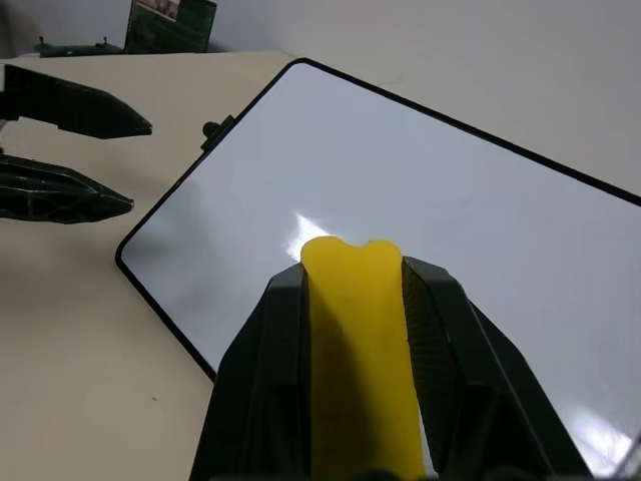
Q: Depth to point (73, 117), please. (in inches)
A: Seen from the camera, point (73, 117) lies at a depth of 8.5 in.
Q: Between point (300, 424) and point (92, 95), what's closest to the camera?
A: Depth-wise, of point (300, 424) and point (92, 95), the nearer is point (300, 424).
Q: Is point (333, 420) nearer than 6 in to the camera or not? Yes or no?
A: yes
